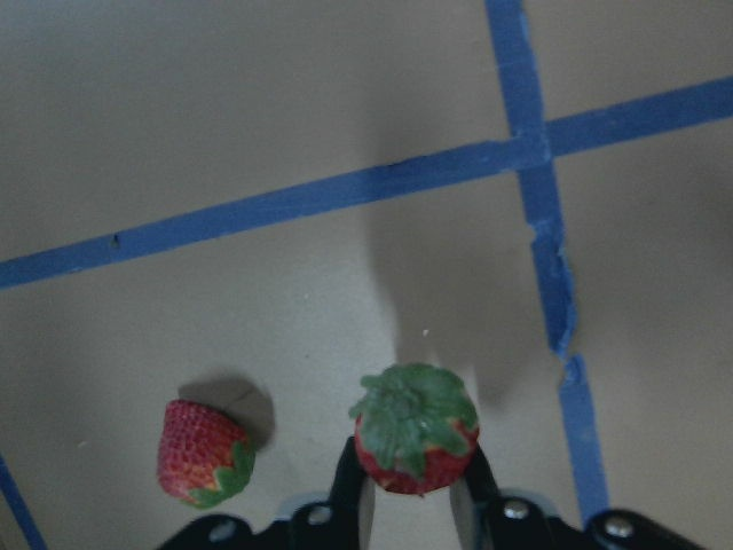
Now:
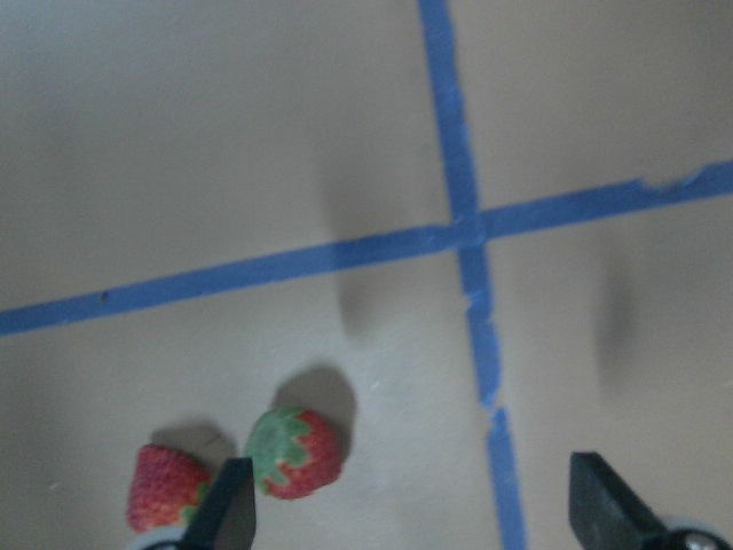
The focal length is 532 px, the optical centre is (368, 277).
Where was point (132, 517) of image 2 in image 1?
[163, 478]
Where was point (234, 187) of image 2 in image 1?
[252, 107]
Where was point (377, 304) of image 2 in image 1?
[423, 238]
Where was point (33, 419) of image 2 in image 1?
[54, 377]
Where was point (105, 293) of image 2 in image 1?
[117, 237]
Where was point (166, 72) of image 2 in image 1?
out of view
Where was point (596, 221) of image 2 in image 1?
[692, 127]
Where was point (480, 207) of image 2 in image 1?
[545, 118]
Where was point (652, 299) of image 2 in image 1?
out of view
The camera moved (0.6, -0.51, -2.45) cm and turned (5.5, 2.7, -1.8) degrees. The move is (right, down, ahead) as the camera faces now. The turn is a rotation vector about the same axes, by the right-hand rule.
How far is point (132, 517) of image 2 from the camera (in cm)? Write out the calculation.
Match in image 1: (163, 478)
Lens distortion: small
Without the rotation = (163, 478) rotated by (-5.5, -2.7, 1.8) degrees = (117, 536)
Parallax in y = 536 − 517 = 19 px
Pixels from centre = 536 − 277 = 259 px
Depth = (focal length × move down − pixels from centre × move ahead) / parallax = (532 × (-0.51) − 259 × (-2.45)) / 19 = (-271.32 − (-634.55)) / 19 = 363.23 / 19 = 19.1 cm
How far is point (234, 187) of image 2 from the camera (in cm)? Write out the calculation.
Match in image 1: (252, 107)
Lens distortion: small
Without the rotation = (252, 107) rotated by (-5.5, -2.7, 1.8) degrees = (233, 156)
Parallax in y = 156 − 187 = -31 px
Pixels from centre = 156 − 277 = -121 px
Depth = (focal length × move down − pixels from centre × move ahead) / parallax = (532 × (-0.51) − (-121) × (-2.45)) / (-31) = (-271.32 − 296.45) / (-31) = -567.77 / (-31) = 18.3 cm
